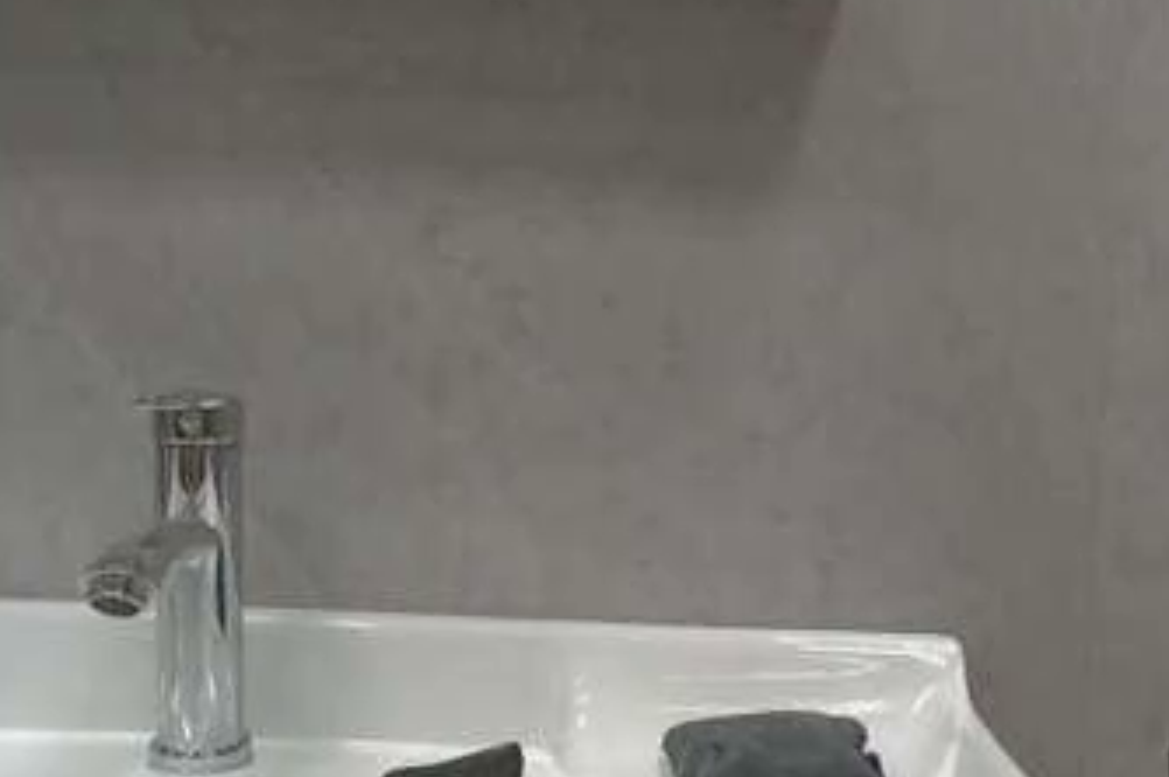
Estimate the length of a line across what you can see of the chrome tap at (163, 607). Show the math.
Actual size ≈ 18.8 cm
Endpoints: (157, 397), (169, 768)
Size in the image = √((169 − 157)² + (768 − 397)²) = 371 px
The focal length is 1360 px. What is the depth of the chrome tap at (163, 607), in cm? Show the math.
Depth = focal length × actual size ÷ size in the image = 1360 × 18.8 ÷ 371 = 68.9 cm
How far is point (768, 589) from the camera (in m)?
0.769
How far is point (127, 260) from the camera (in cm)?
73.1
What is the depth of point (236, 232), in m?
0.734
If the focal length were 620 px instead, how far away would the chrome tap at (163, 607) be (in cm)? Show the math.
Depth = focal length × actual size ÷ size in the image = 620 × 18.8 ÷ 371 = 31.4 cm
